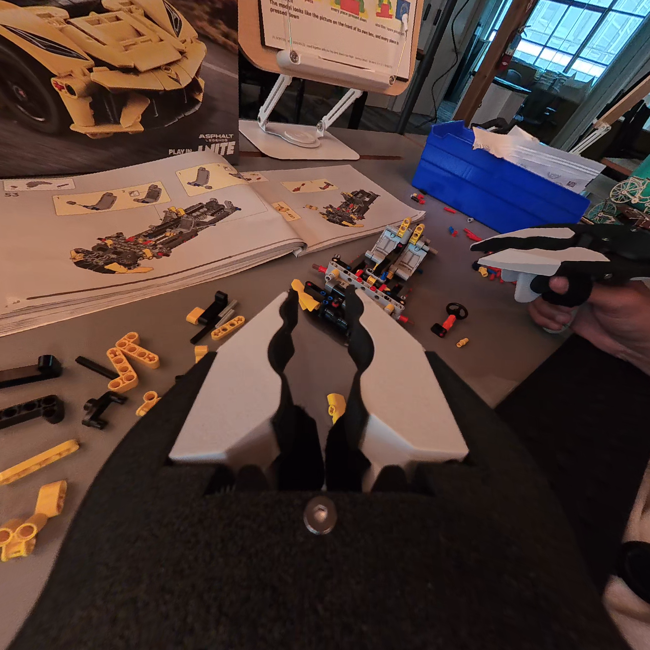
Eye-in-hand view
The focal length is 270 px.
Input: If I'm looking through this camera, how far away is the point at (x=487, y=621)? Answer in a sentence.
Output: The point at (x=487, y=621) is at a depth of 0.04 m.
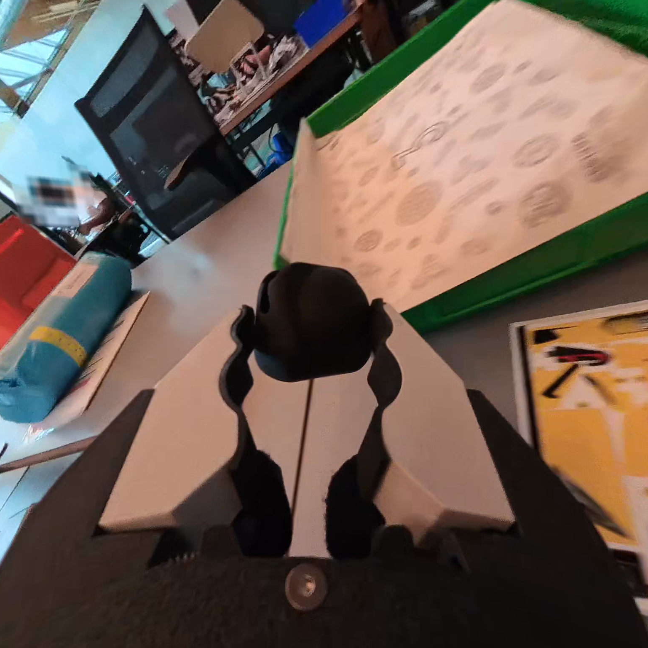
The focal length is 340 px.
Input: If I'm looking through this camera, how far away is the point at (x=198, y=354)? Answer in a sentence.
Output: The point at (x=198, y=354) is at a depth of 0.11 m.
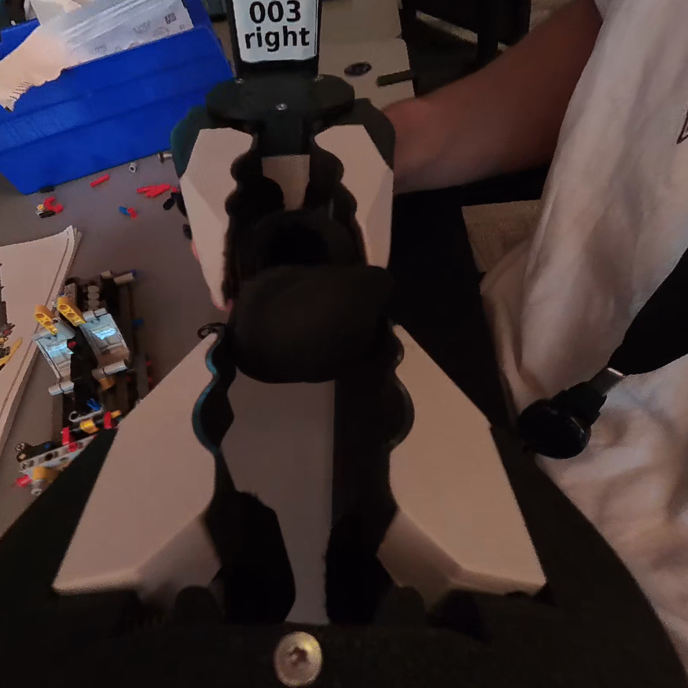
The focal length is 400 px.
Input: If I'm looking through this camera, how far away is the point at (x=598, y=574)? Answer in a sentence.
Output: The point at (x=598, y=574) is at a depth of 0.06 m.
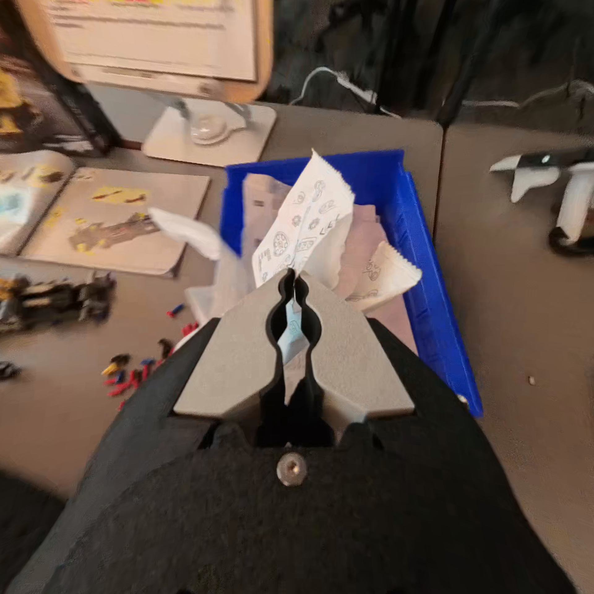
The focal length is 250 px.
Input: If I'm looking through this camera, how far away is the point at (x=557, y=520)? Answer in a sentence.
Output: The point at (x=557, y=520) is at a depth of 0.24 m.
